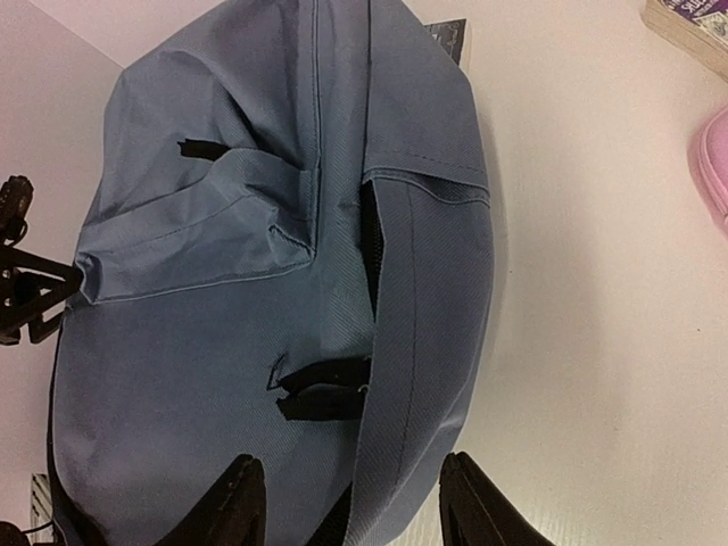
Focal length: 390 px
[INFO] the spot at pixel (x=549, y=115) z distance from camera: 0.24 m
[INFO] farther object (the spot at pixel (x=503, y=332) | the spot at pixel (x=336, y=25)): The spot at pixel (x=503, y=332)
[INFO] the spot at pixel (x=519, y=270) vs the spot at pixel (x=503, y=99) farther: The spot at pixel (x=503, y=99)
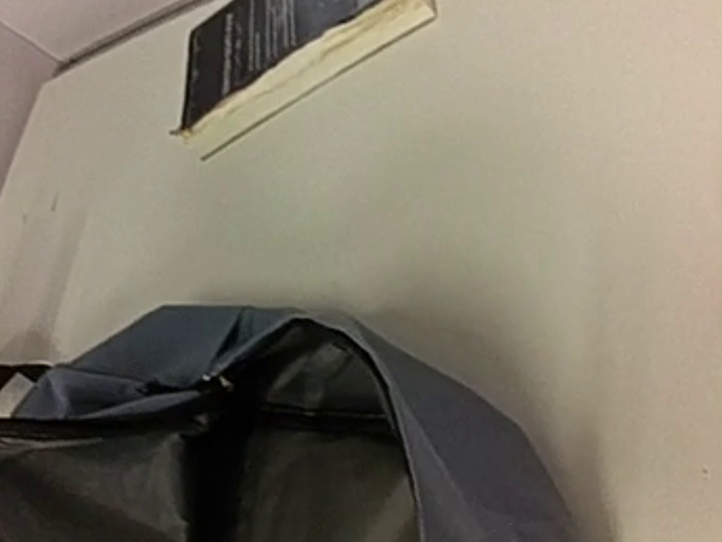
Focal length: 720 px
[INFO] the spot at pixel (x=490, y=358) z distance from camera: 0.34 m
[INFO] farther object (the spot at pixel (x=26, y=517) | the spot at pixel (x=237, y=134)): The spot at pixel (x=237, y=134)
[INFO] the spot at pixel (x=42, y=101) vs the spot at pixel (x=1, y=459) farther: The spot at pixel (x=42, y=101)
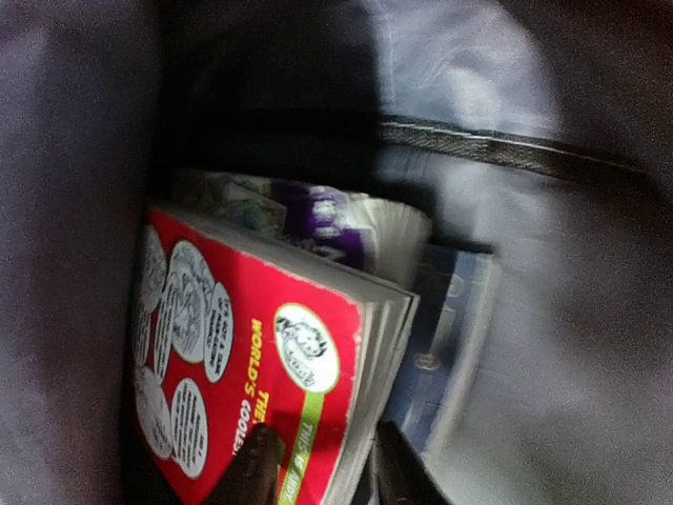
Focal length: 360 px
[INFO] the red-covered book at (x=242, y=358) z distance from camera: 0.10 m
